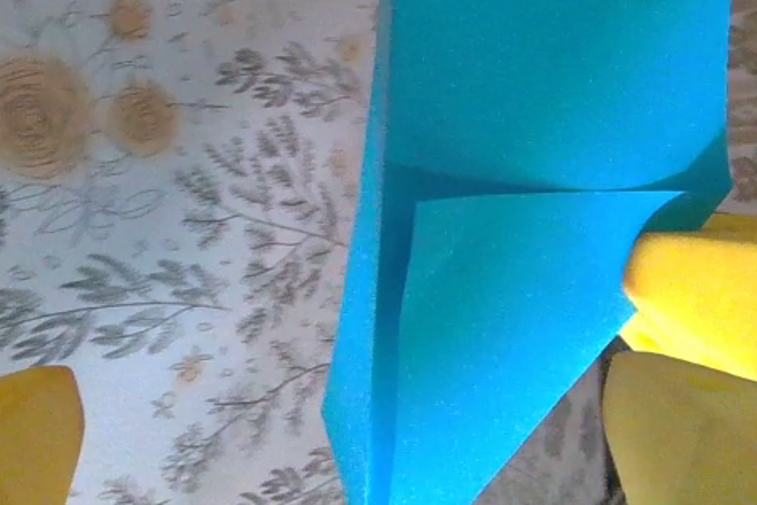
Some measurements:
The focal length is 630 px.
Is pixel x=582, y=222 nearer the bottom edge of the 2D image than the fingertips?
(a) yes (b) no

b

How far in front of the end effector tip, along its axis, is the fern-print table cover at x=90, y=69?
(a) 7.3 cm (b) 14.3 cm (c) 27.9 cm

b

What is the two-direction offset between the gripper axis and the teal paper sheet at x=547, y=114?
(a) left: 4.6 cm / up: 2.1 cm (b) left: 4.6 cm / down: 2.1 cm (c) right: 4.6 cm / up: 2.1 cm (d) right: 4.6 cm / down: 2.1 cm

c

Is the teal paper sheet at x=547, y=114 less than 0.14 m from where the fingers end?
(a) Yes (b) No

a

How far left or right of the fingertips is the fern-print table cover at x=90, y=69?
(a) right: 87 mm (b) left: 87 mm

b

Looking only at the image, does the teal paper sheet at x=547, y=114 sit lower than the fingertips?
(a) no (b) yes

a

